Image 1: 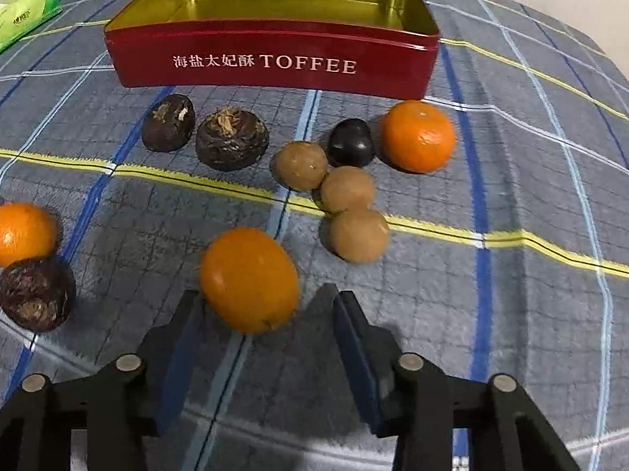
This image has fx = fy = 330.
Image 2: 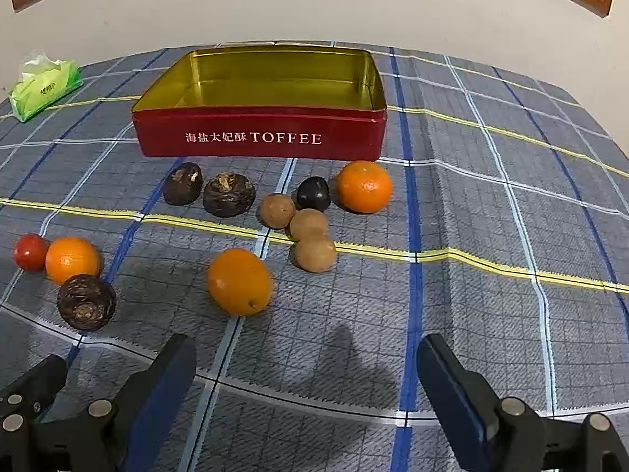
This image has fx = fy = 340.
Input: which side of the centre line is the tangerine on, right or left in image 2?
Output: Left
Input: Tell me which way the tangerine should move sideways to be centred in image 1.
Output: Left
